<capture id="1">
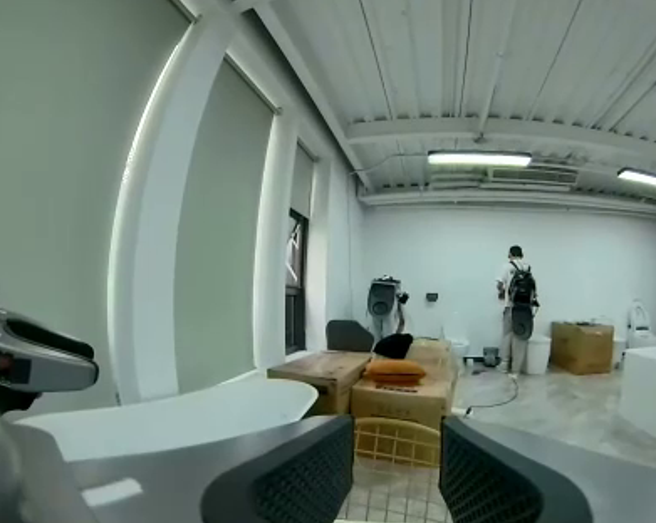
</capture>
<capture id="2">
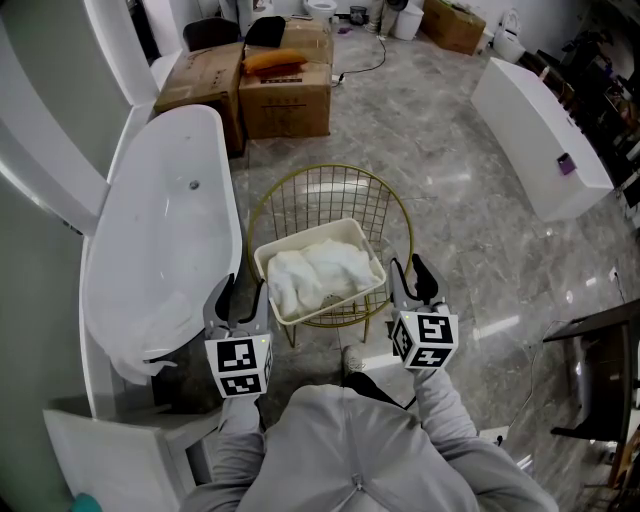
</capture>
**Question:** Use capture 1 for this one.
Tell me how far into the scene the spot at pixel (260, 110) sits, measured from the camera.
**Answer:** roughly 1.90 metres

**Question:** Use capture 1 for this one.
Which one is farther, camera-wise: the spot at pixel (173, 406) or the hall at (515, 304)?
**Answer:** the hall at (515, 304)

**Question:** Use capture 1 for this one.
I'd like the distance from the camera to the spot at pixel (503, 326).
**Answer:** roughly 2.59 metres

